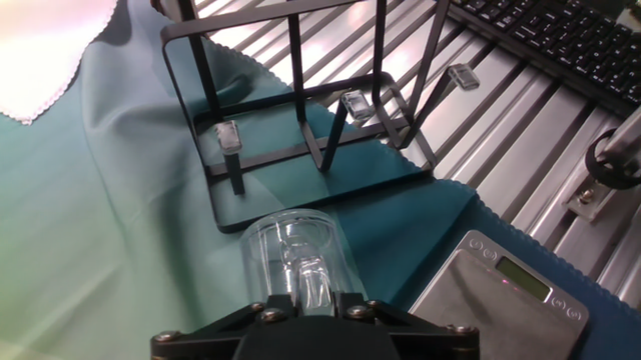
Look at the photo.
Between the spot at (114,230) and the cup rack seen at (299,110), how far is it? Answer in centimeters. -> ~19.2 centimeters
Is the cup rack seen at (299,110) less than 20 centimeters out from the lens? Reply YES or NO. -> NO
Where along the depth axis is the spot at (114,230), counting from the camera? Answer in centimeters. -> Its depth is about 37.6 centimeters.
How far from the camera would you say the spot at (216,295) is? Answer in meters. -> 0.348 meters from the camera.
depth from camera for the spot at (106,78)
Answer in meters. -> 0.446 meters or so.
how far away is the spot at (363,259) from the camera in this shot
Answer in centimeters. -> 36.4 centimeters or so.
